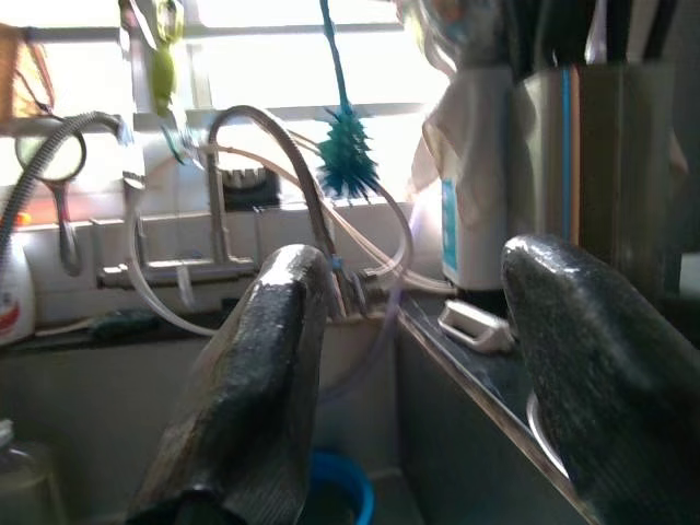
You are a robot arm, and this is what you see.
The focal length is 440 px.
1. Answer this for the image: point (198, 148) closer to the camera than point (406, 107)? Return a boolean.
True
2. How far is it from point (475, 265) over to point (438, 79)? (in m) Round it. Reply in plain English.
I get 0.22 metres.
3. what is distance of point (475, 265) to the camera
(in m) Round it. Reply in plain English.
Estimated at 0.47 metres.
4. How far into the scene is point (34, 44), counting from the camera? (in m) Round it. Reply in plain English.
It's roughly 0.50 metres from the lens.
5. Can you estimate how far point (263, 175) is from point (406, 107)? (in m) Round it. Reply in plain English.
0.21 metres or so.
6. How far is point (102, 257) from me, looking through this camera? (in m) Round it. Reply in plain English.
It's 0.51 metres away.
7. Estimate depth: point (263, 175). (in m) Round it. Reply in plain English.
Estimated at 0.55 metres.
